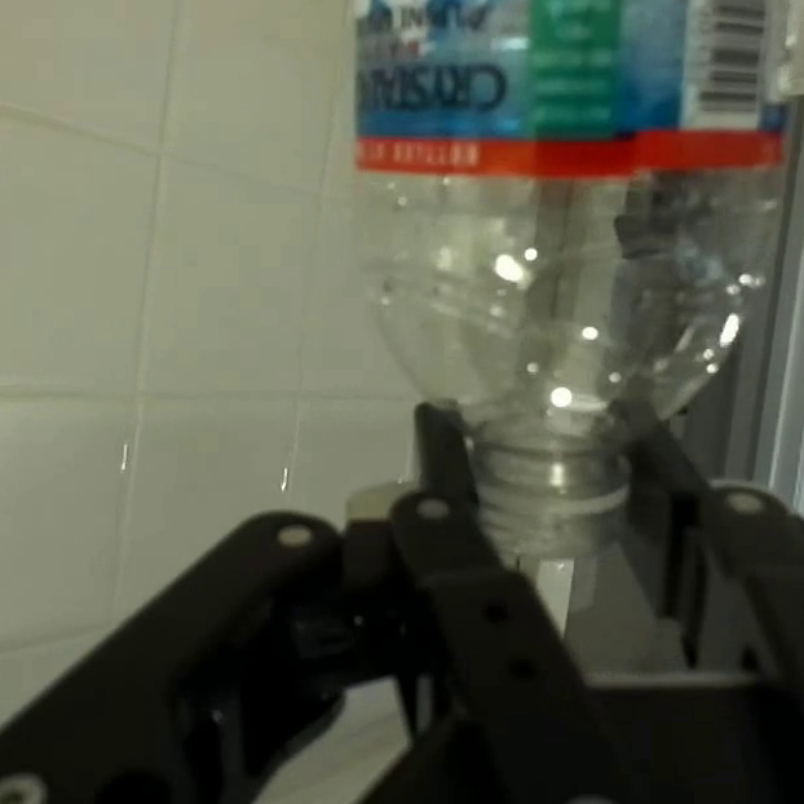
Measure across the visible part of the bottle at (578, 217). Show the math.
Physical span ≈ 5.7 cm
Opposite edges: (354, 217), (776, 217)
Apparent span = 776 - 354 = 422 px
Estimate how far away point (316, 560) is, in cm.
11.4
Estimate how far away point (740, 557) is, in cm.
11.0
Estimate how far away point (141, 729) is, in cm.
8.8
